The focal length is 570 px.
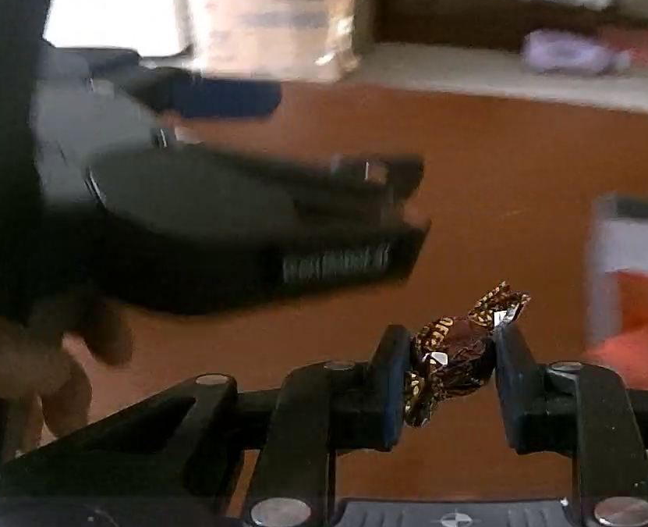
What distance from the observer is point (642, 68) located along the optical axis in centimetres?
176.4

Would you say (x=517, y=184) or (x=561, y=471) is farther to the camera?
(x=517, y=184)

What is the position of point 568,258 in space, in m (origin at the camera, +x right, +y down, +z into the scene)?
(0.151, -0.001, 0.341)

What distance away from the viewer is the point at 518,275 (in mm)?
335

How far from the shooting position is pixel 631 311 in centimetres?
26.4

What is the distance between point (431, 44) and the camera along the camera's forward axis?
1985 millimetres

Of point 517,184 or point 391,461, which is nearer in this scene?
point 391,461

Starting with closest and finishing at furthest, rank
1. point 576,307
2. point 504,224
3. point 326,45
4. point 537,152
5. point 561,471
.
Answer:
point 561,471 < point 576,307 < point 504,224 < point 537,152 < point 326,45

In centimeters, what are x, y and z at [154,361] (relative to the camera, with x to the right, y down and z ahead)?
(-9.6, 5.5, 31.4)

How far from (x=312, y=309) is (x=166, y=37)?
2.024 m

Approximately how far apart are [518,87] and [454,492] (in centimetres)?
165.8

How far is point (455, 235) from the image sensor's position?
0.370 metres

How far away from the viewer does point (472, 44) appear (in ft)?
6.365

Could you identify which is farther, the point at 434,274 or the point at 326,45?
the point at 326,45

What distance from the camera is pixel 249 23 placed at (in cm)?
171.2

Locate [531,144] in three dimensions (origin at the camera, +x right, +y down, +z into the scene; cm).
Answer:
(16.9, -9.7, 45.2)

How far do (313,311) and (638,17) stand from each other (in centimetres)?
237.2

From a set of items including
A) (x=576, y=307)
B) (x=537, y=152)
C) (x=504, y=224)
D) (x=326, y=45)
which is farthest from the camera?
(x=326, y=45)

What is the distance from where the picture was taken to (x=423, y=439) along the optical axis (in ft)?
0.853

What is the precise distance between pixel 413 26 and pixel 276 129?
1670 mm

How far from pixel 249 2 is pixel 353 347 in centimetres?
160.9

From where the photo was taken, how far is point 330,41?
1.647m

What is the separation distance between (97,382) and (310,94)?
1.184ft
